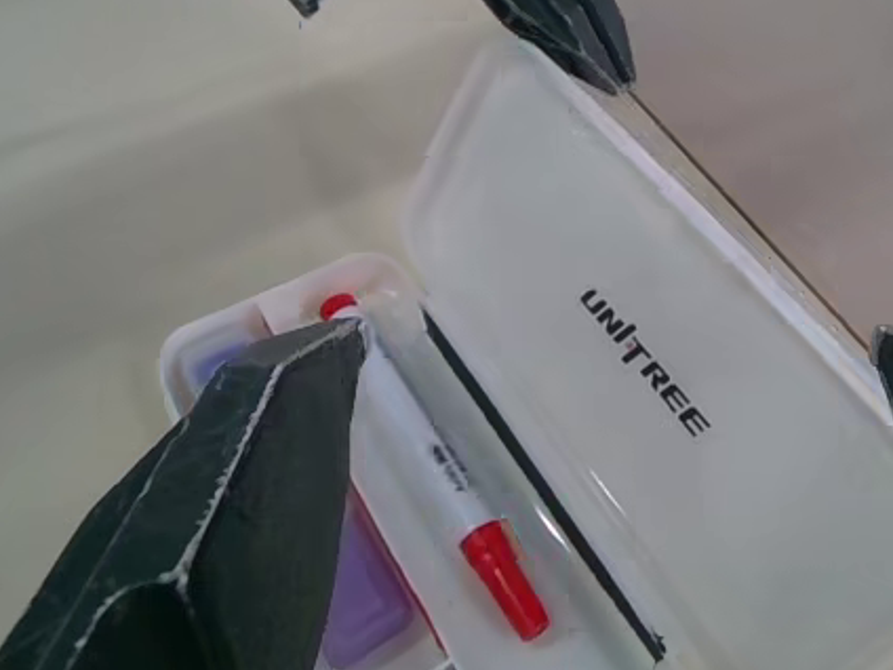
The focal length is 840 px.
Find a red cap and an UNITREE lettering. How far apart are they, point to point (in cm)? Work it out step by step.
Red cap: pixel (487, 546), depth ≈ 23.6 cm
UNITREE lettering: pixel (622, 331), depth ≈ 24.0 cm
Offset across the image ≈ 7.2 cm
Depth offset = 24.0 − 23.6 = 0.4 cm
Straight-line distance = √(offset across the image² + depth offset²) = √(7.2² + 0.4²) = 7.2 cm
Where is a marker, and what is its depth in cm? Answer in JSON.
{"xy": [434, 466], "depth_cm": 25.6}
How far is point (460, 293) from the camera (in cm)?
28.6
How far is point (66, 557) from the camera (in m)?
0.059
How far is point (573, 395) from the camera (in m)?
0.254
